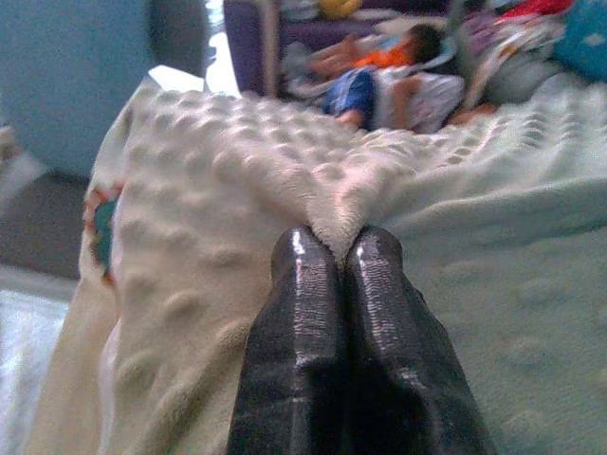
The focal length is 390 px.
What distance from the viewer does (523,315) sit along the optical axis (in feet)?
0.313

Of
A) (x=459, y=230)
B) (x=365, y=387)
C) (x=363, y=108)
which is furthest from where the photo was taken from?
(x=363, y=108)

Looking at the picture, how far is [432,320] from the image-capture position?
6.7 centimetres

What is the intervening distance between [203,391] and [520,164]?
124mm

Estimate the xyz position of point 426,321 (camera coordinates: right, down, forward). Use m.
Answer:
(0.020, 0.016, 0.065)

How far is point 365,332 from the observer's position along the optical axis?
0.063 m

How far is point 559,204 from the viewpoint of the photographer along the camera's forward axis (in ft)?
0.381

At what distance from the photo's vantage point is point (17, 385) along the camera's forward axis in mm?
799

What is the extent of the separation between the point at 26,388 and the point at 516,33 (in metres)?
1.651

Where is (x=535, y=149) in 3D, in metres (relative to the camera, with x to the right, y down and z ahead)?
(0.088, -0.030, 0.150)

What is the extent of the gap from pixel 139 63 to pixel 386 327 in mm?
633

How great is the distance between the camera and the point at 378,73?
1.127m

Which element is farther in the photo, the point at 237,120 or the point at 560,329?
the point at 237,120

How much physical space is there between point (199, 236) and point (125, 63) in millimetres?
561

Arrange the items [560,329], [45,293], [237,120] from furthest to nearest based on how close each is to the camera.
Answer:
[45,293]
[237,120]
[560,329]

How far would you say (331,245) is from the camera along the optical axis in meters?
0.086

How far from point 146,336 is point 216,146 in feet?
0.250

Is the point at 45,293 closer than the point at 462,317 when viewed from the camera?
No

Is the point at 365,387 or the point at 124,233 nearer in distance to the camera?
the point at 365,387

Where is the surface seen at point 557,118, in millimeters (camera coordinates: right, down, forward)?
(116, -51, 181)

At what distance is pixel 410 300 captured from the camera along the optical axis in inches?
2.67

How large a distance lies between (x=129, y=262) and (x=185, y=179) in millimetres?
36

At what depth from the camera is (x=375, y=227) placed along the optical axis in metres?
0.088
